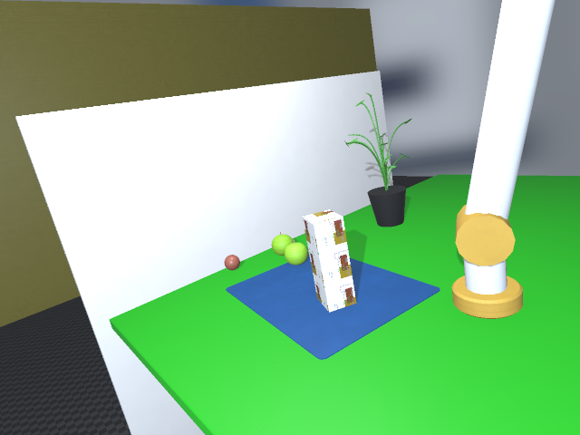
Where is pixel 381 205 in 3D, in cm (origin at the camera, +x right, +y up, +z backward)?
(27.7, 3.6, -116.4)

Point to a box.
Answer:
[330, 259]

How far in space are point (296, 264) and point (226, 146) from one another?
57.7cm

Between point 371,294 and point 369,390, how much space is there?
0.28m

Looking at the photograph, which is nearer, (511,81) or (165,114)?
(511,81)

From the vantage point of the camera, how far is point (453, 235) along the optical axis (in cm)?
102.8

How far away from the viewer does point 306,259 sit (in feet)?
3.46

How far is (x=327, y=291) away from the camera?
75.5cm

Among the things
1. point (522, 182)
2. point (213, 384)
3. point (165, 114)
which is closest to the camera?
point (213, 384)

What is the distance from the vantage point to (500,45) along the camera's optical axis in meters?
0.55

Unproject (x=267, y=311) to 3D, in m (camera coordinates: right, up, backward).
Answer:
(-0.046, -0.197, -0.820)

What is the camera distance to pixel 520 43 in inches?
20.84

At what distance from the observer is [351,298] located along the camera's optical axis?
2.534 feet

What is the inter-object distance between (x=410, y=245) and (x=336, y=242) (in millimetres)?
364

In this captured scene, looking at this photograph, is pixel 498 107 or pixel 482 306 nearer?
pixel 498 107

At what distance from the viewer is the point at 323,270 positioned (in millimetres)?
743

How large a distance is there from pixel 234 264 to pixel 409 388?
63.0 centimetres

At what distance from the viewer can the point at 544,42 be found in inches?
20.96
